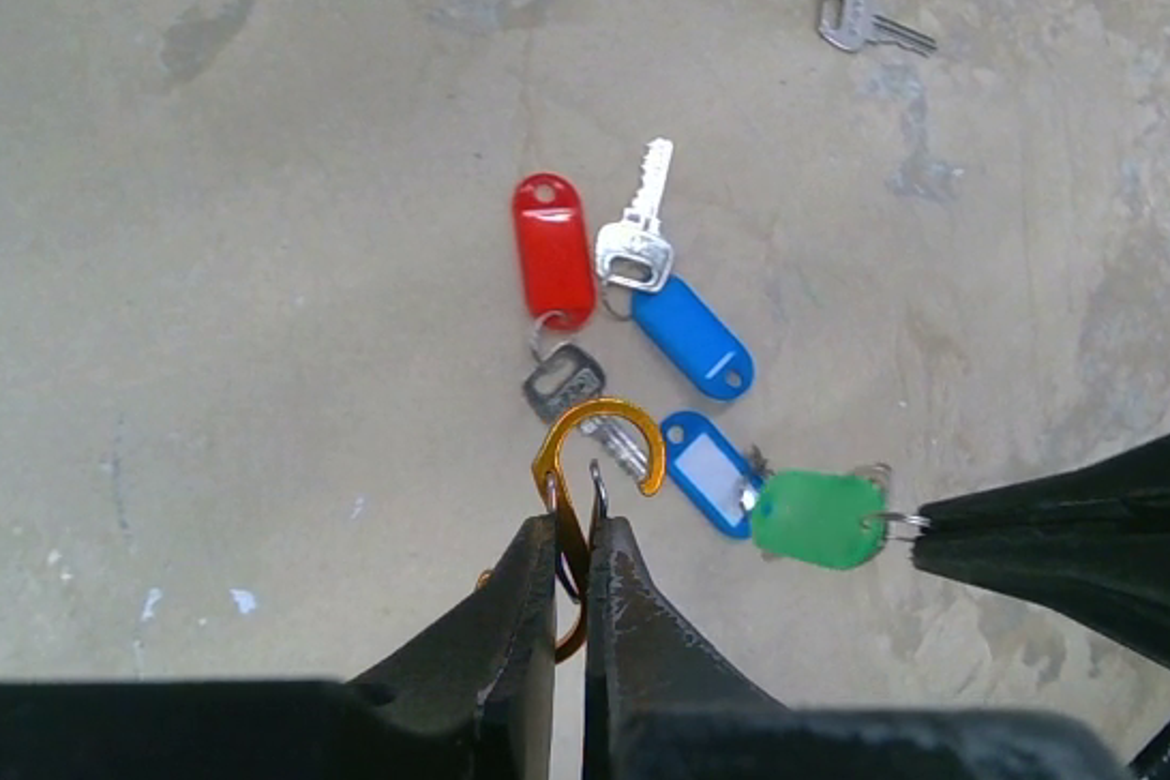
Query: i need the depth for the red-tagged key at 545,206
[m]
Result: About 0.255 metres
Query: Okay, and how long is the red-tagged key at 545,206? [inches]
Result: About 1.9 inches
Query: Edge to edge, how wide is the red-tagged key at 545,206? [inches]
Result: About 0.8 inches
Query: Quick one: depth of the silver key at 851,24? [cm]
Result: About 30.4 centimetres
